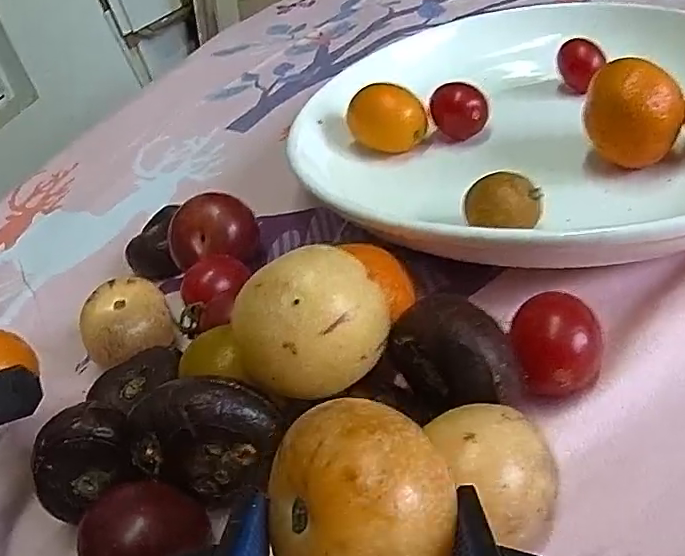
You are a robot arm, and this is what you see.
**Question:** distance from the spot at (581, 240) to the spot at (386, 398), in inches?
**Answer:** 2.9 inches

**Question:** What's the depth of the spot at (469, 182) in this frame, in inches?
**Answer:** 10.5 inches

**Question:** how far away is the spot at (318, 528) from the spot at (493, 399)
I need it in inches.
**Answer:** 2.7 inches

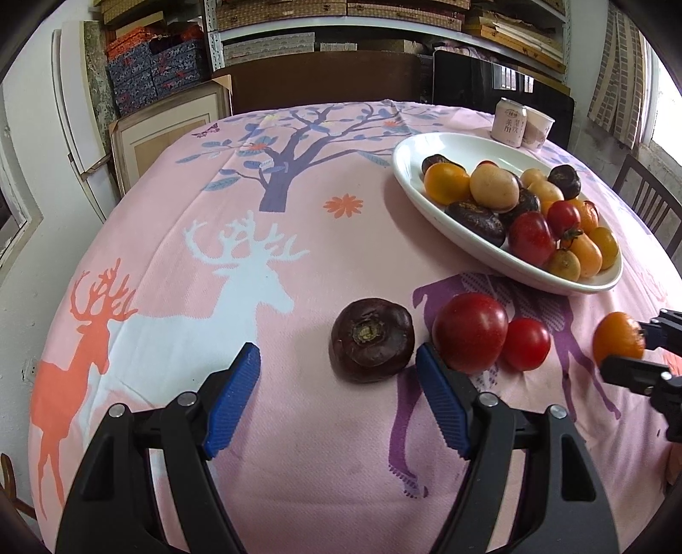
**Question:** distance from the spot at (166, 225) to the spot at (186, 334), in inches?
**Answer:** 5.1 inches

**Question:** What's the depth of the spot at (204, 172) in this frame, in inches?
**Answer:** 10.9 inches

**Question:** how far away is the spot at (240, 240) from the spot at (274, 437)
I need it in inches.
**Answer:** 5.6 inches

